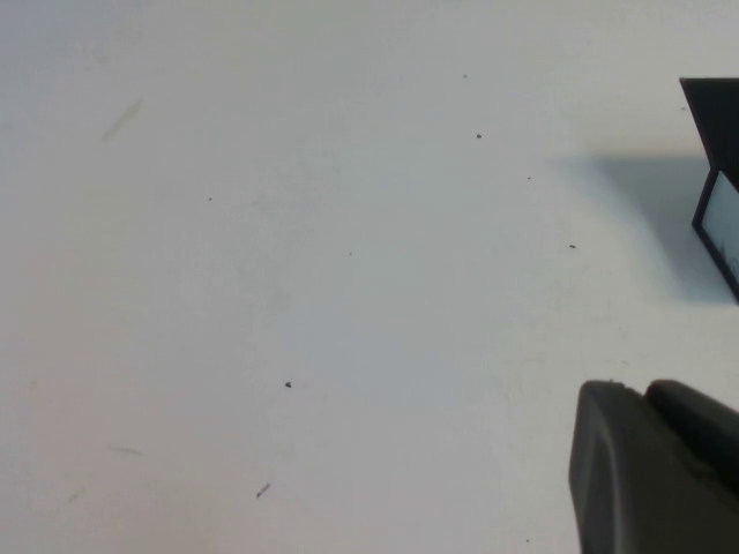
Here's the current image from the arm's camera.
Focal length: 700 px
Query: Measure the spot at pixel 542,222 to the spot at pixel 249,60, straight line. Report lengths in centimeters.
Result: 28.8 centimeters
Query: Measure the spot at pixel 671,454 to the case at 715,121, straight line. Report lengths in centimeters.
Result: 31.4 centimeters
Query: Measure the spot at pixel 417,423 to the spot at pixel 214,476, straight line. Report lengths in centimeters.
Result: 8.0 centimeters
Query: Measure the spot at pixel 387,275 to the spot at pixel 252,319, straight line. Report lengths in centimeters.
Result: 7.0 centimeters
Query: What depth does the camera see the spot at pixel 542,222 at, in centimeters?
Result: 37.3 centimeters
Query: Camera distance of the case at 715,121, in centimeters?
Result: 34.8 centimeters
